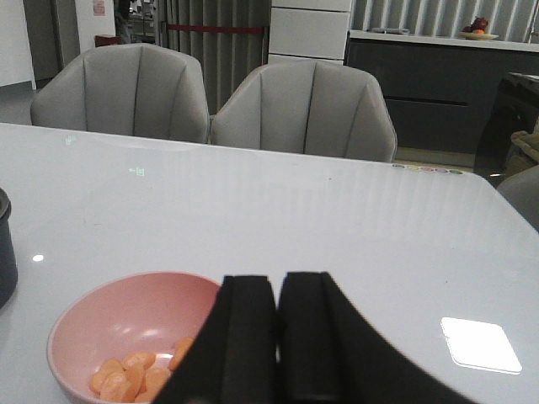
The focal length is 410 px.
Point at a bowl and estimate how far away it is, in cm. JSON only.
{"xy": [141, 311], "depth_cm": 35.8}
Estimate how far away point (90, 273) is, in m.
0.45
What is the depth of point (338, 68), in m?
1.15
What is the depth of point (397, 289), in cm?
46.0
